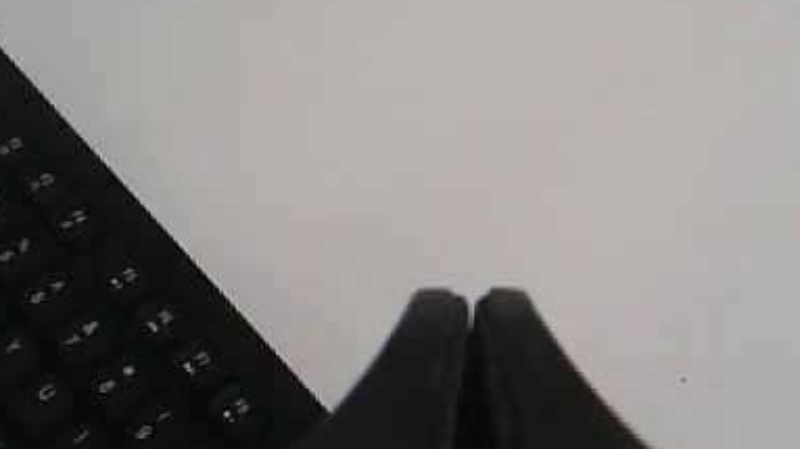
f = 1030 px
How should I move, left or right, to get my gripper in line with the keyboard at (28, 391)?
left
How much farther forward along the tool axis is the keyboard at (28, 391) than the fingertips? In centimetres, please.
15.0
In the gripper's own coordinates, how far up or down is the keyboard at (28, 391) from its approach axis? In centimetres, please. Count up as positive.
-9.8
